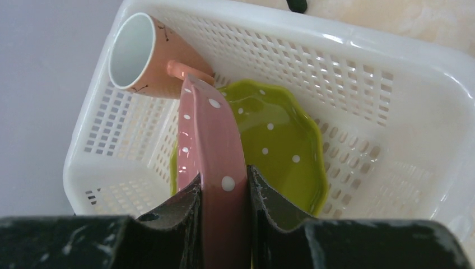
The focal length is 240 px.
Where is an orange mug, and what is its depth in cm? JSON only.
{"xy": [154, 59], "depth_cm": 22.7}
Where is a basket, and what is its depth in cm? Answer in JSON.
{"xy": [381, 85], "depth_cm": 14.2}
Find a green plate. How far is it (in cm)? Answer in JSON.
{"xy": [281, 135], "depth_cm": 24.0}
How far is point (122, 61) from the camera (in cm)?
26.8
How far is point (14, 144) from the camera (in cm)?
37.1
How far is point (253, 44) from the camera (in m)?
0.198
